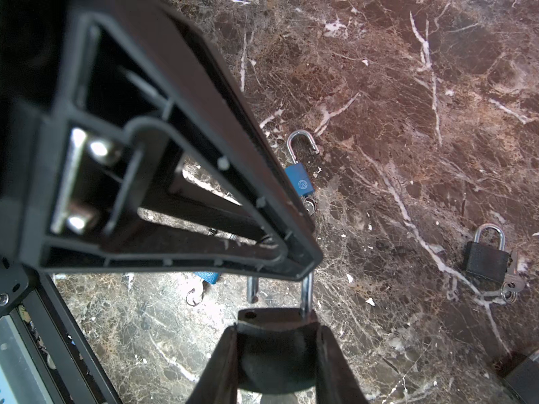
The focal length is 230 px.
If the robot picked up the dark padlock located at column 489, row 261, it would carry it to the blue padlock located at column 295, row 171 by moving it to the left in the frame.
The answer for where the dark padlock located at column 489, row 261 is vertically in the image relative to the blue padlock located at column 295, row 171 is down.
